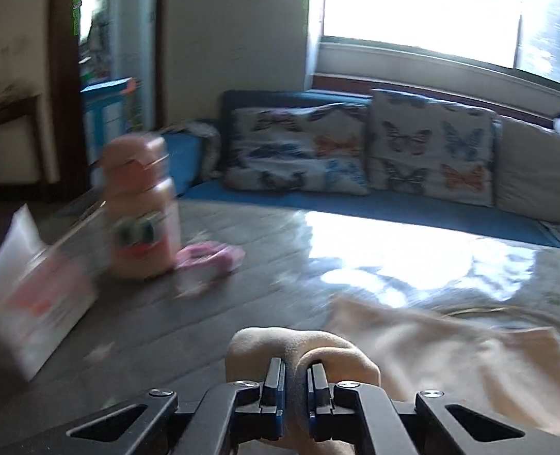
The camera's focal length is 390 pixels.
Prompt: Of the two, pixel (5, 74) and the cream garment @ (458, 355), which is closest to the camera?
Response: the cream garment @ (458, 355)

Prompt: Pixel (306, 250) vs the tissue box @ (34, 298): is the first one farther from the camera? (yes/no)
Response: yes

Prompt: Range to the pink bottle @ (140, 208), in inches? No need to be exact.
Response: 15 inches

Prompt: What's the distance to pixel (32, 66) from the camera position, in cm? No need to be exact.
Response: 202 centimetres

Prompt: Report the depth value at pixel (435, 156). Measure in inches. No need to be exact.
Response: 66 inches

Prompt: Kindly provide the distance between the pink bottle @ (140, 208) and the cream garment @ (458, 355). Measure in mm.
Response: 344 millimetres

